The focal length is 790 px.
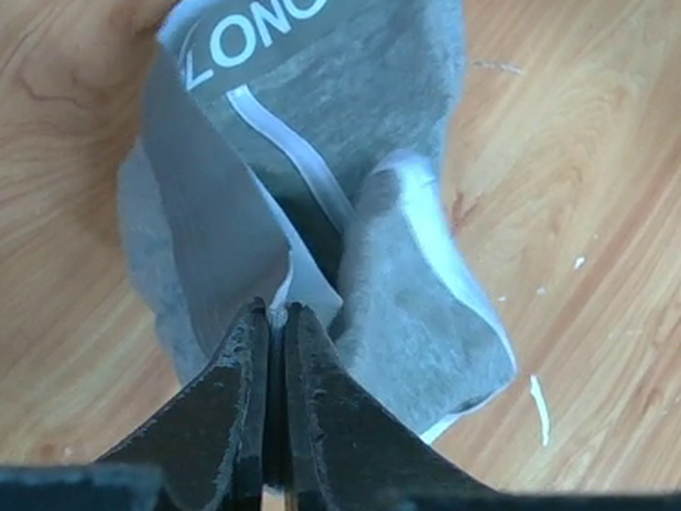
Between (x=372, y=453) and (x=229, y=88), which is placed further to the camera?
(x=229, y=88)

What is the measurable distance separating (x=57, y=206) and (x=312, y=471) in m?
0.231

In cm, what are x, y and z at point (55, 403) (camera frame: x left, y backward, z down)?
(10.4, -28.4, 5.4)

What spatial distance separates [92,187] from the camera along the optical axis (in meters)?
0.287

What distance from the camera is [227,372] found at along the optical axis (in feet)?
0.351

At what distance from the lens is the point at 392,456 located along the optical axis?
0.083 m

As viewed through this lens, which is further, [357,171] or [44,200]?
[357,171]

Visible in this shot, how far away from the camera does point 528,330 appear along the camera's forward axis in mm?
373

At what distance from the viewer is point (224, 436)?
0.087 m

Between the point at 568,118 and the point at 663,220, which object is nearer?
the point at 568,118

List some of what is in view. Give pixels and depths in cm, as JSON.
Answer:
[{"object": "fabric", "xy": [357, 94], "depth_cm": 30.9}]

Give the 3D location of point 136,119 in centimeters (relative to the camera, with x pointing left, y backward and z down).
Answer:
(7.7, -29.3, -5.1)

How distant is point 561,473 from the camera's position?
1.258 ft

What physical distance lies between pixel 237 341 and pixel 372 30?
0.220 meters

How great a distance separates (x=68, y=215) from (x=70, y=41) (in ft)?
0.210

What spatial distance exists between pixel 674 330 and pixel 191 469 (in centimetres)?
38.2

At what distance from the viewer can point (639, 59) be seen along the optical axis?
398mm

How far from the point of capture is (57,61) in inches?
11.04
